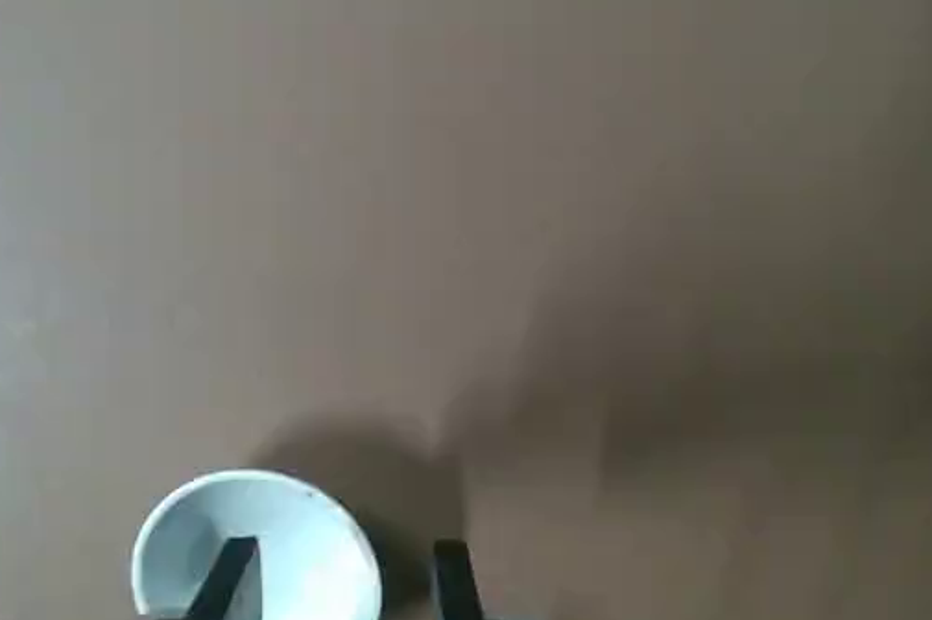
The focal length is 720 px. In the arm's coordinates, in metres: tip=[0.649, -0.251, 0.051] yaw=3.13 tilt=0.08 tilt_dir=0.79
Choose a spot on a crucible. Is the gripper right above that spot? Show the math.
Crucible: at (316, 589)
Spot straight below the gripper: (360, 521)
Error right in the picture: about -0.013 m
Error up in the picture: about -0.022 m
Picture right, in the arm's axes = (cos(yaw), sin(yaw)) = (cos(3.13), sin(3.13)) = (-1.000, 0.012)
Picture up, in the arm's axes = (-sin(yaw), cos(yaw)) = (-0.012, -1.000)
Move = error right * picture right + error up * picture up = -0.013 * (-1.000, 0.012) + (-0.022) * (-0.012, -1.000) = (0.013, 0.022) m
New position = tip + move = (0.649, -0.251) + (0.013, 0.022) = (0.662, -0.229) m
Length of the move = sqrt(0.013^2 + 0.022^2) = 0.026 m
Lined up (within 0.02 m)? 0.026 >= 0.02, so no
